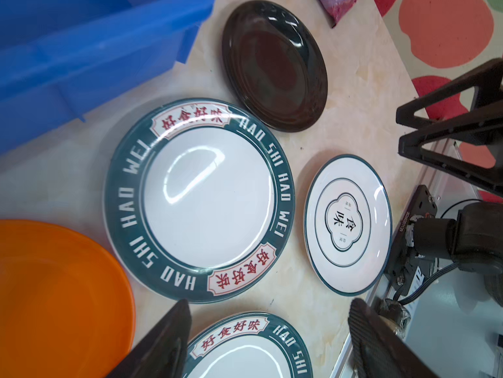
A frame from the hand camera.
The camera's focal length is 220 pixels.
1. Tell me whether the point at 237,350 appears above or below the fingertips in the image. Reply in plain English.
The point at 237,350 appears below the fingertips in the image.
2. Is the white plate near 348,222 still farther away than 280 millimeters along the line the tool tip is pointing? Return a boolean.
False
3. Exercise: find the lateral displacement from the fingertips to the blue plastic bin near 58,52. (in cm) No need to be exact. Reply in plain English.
To line the gripper up with the blue plastic bin near 58,52, it needs to move 9 centimeters left.
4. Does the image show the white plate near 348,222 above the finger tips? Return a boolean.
True.
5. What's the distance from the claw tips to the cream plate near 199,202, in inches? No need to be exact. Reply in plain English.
The gap from the gripper tips to the cream plate near 199,202 is around 6 inches.
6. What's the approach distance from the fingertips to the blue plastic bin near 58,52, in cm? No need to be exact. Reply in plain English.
Only counting the approach direction, the blue plastic bin near 58,52 is forward of the fingertip plane by 5 centimeters.
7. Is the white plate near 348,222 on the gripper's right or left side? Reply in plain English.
Relative to my fingers, the white plate near 348,222 is on my right.
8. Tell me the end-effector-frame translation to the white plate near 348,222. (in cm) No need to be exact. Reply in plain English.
The hand-frame displacement from the fingertips to the white plate near 348,222 is 12 centimeters right, 10 centimeters down and 20 centimeters forward.
